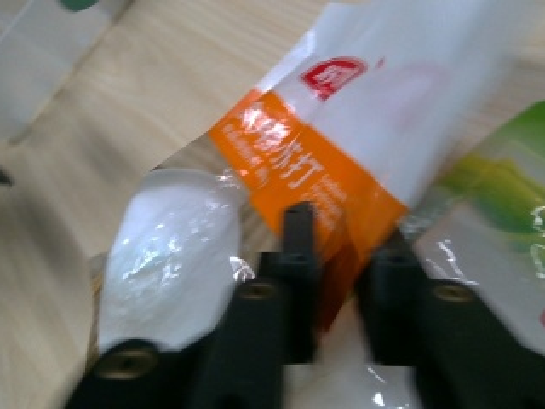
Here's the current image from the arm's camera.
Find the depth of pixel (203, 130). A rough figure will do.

22 centimeters

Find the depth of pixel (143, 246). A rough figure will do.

15 centimeters

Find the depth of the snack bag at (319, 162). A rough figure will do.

12 centimeters

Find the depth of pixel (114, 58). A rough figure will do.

29 centimeters

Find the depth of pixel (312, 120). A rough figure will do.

15 centimeters

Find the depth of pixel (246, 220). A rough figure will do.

13 centimeters

